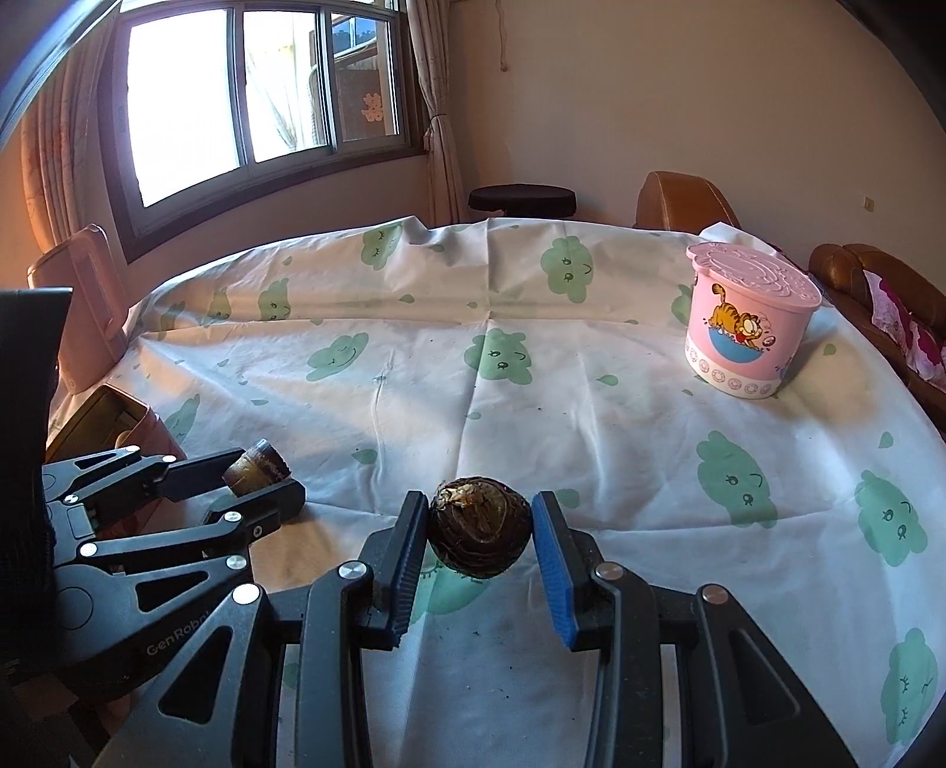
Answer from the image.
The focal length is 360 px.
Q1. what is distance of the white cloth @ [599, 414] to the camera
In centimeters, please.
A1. 19.6

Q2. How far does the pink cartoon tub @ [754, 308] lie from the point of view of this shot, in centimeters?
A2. 16.0

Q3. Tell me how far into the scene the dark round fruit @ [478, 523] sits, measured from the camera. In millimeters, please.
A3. 108

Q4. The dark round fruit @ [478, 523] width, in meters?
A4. 0.033

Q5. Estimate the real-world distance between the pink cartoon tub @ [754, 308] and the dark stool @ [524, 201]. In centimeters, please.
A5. 178.0

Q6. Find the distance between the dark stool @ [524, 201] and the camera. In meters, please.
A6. 1.633

